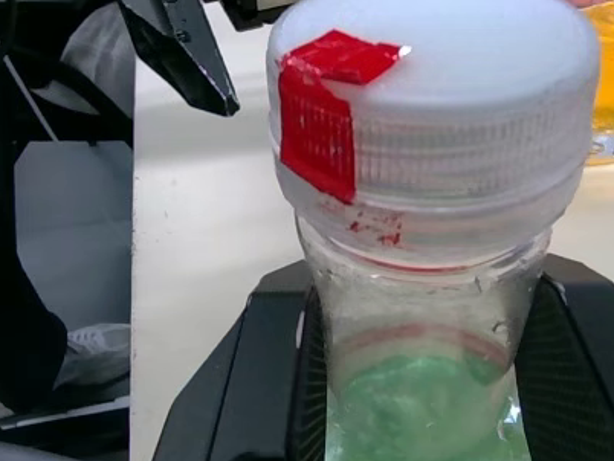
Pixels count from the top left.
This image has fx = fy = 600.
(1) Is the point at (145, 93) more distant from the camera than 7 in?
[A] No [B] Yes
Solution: [B]
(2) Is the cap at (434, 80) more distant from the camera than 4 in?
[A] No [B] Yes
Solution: [A]
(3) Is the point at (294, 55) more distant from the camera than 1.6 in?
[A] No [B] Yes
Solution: [B]
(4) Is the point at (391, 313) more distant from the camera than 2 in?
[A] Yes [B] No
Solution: [A]
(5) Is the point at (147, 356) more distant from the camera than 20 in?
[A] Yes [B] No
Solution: [B]
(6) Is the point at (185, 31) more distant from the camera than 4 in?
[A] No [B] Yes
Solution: [B]
